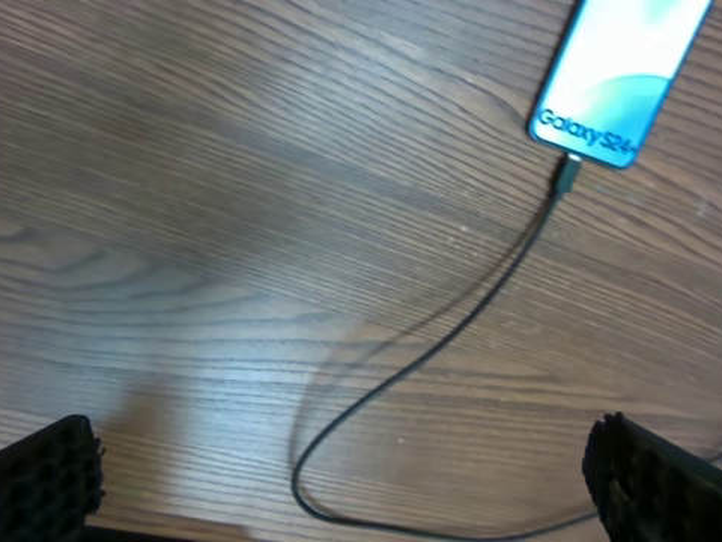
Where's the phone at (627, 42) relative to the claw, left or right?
right
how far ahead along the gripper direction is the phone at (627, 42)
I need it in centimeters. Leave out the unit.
23.2
